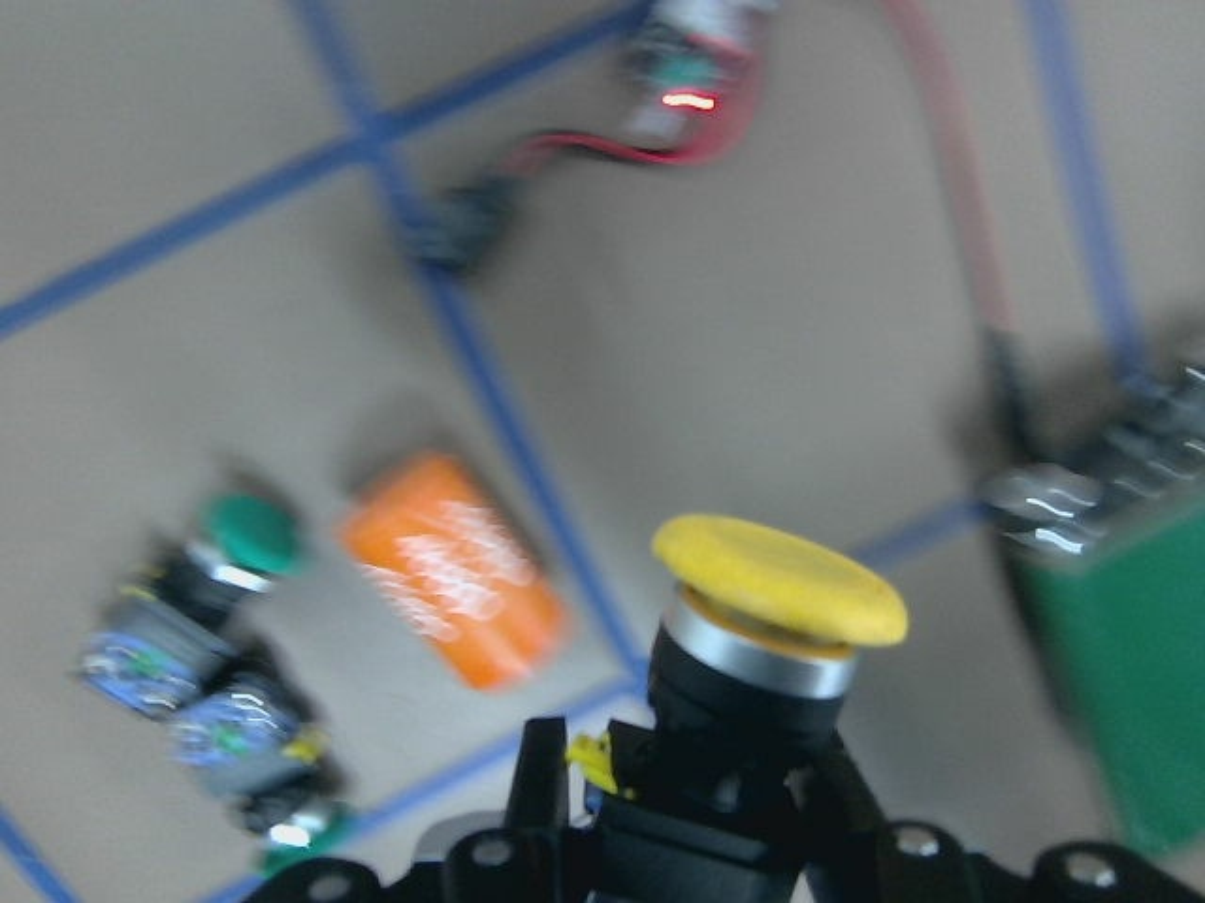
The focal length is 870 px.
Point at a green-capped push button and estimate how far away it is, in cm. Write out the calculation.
Pixel: (249, 527)
Edges: (204, 518), (299, 547)
Span in the image = sqrt((299 - 204)**2 + (547 - 518)**2) = 99 px
Real span ~ 3.6 cm
Depth = focal length * real span / span in the image = 870 * 3.6 / 99 = 31.6 cm
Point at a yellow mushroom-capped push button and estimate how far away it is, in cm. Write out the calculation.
Pixel: (767, 574)
Edges: (653, 539), (907, 623)
Span in the image = sqrt((907 - 653)**2 + (623 - 539)**2) = 268 px
Real span ~ 3.9 cm
Depth = focal length * real span / span in the image = 870 * 3.9 / 268 = 12.7 cm
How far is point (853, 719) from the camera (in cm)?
40.6
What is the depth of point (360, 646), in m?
0.360
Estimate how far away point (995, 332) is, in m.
0.373
